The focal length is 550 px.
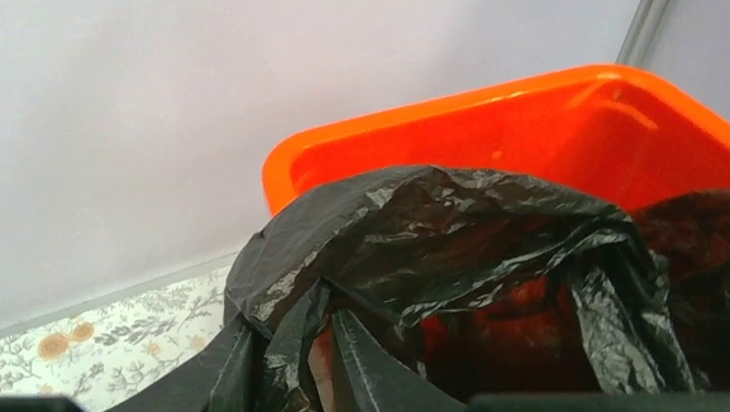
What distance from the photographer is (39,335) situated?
2.217 feet

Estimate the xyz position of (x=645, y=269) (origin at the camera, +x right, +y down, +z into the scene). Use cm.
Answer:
(9.6, 2.2, 19.6)

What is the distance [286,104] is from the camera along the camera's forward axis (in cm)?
66.6

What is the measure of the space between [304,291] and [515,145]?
0.338 meters

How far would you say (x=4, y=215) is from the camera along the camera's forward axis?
583mm

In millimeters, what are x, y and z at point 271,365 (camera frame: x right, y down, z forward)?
(-21, 36, 117)

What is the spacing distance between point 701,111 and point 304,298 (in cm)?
36.4

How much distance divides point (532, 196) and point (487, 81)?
2.168 feet

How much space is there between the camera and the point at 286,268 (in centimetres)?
13.4

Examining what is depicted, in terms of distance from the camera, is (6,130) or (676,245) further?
(6,130)

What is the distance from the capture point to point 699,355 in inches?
10.01

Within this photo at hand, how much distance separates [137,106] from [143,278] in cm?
27.7

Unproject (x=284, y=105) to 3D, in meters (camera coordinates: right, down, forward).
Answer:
(-0.100, -0.122, 0.667)

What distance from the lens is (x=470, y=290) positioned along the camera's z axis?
173 millimetres

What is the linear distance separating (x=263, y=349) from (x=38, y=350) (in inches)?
27.15

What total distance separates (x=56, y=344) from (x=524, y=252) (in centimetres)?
69.0

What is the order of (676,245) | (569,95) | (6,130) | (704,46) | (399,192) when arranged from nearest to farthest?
(399,192)
(676,245)
(569,95)
(6,130)
(704,46)

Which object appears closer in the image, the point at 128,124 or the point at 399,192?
the point at 399,192

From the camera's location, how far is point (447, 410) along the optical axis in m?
0.079

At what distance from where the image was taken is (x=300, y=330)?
125mm

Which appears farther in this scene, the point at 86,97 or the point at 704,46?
the point at 704,46

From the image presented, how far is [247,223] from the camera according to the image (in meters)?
0.765

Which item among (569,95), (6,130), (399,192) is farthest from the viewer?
(6,130)
